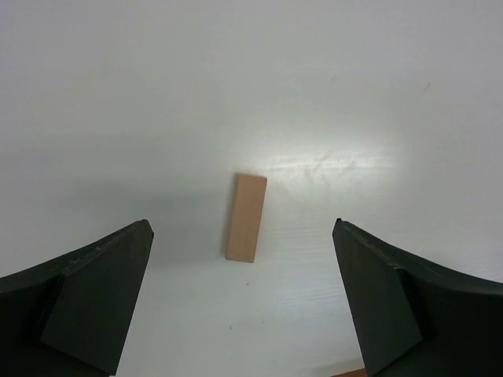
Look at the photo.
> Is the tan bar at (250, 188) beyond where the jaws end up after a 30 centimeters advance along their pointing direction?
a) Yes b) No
b) No
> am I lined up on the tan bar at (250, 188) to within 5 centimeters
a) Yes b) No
b) No
